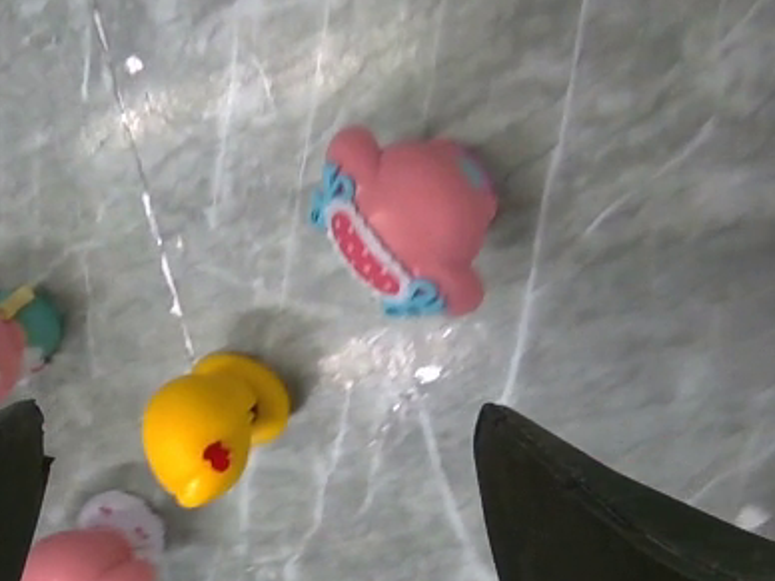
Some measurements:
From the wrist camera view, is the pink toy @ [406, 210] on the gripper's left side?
Nope

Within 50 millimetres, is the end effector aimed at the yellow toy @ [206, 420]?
Nope

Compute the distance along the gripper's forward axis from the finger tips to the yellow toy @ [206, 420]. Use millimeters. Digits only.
48

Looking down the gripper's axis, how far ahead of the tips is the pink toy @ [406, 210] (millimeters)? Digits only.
66

